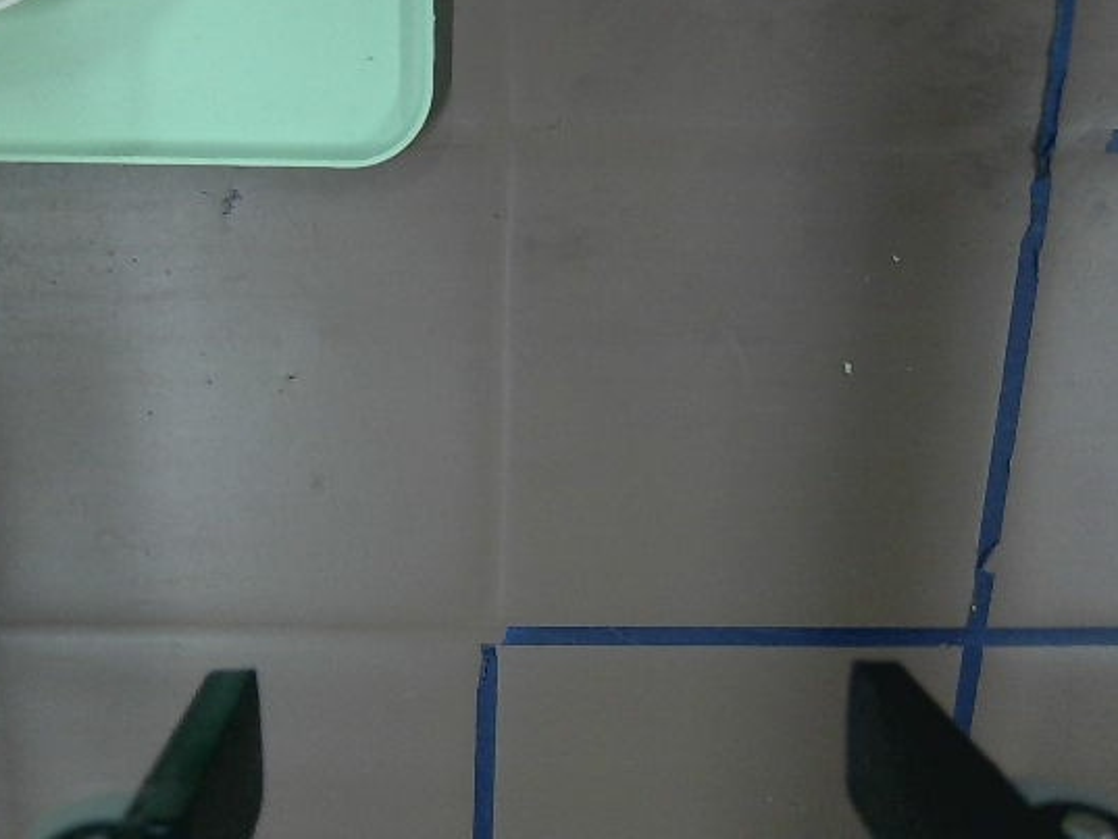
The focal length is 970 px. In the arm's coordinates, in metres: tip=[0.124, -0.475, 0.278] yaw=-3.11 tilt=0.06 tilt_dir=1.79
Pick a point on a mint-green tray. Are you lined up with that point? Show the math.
Mint-green tray: pixel (244, 21)
Going straight down, the gripper lands at: (501, 371)
Error right in the image ≈ -0.103 m
Error up in the image ≈ 0.152 m
Image right, in the arm's axes = (cos(yaw), sin(yaw)) = (cos(-3.11), sin(-3.11)) = (-1.000, -0.032)
Image up, in the arm's axes = (-sin(yaw), cos(yaw)) = (0.032, -1.000)
Move = error right × image right + error up × image up = -0.103 × (-1.000, -0.032) + 0.152 × (0.032, -1.000) = (0.108, -0.149) m
Goal = tip + move = (0.124, -0.475) + (0.108, -0.149) = (0.232, -0.624) m
Length of the move = √(0.108² + (-0.149)²) = 0.184 m
Lined up (within 0.02 m)? 0.184 ≥ 0.02, so no
